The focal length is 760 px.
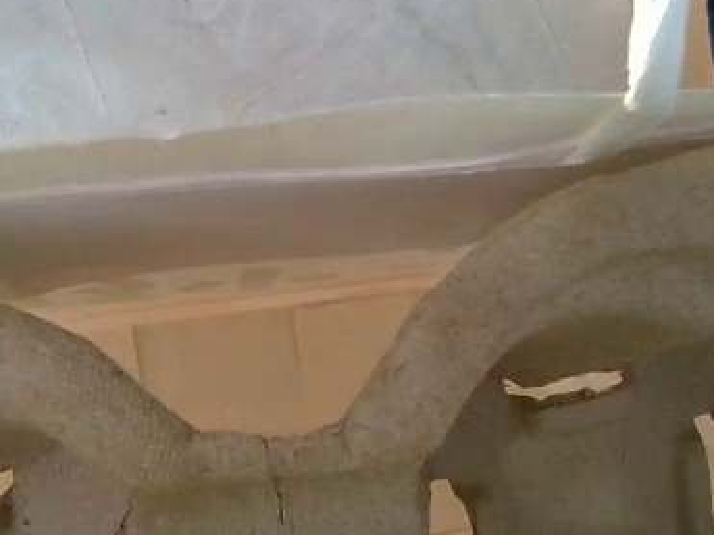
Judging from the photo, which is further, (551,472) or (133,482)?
(551,472)

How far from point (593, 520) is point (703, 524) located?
0.020 m

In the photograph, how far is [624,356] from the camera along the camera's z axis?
0.104 metres

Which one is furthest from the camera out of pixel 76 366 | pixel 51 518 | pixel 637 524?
pixel 637 524

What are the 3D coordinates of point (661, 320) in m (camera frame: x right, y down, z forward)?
(0.035, 0.006, 0.090)

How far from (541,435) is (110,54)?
0.893 feet

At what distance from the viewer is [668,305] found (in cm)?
8.6

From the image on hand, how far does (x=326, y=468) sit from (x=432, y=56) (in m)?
0.307

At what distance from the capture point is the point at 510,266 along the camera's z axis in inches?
2.83

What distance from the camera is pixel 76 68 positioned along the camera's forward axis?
0.316 meters

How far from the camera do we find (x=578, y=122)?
0.258 ft

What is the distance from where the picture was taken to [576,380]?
114 mm

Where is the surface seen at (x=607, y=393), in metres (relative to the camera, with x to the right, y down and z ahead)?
(0.037, 0.019, 0.115)

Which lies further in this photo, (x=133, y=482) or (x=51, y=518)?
(x=51, y=518)

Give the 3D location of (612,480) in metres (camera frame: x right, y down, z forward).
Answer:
(0.038, 0.032, 0.115)

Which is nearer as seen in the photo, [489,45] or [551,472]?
[551,472]

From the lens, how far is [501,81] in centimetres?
35.9

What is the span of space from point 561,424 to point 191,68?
26.2cm

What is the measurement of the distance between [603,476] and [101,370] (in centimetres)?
7.9

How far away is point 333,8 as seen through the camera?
0.344 m

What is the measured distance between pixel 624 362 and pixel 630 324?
2.0 cm

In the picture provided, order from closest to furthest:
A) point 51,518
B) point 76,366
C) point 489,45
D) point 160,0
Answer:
1. point 76,366
2. point 51,518
3. point 160,0
4. point 489,45

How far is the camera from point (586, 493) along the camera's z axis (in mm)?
113
